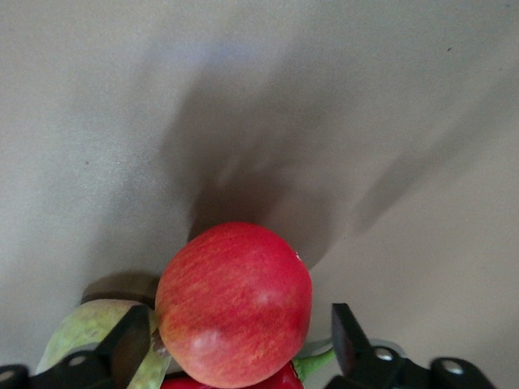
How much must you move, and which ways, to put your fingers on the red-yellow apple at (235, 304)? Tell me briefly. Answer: About 1mm left, 17mm up and 28mm back.
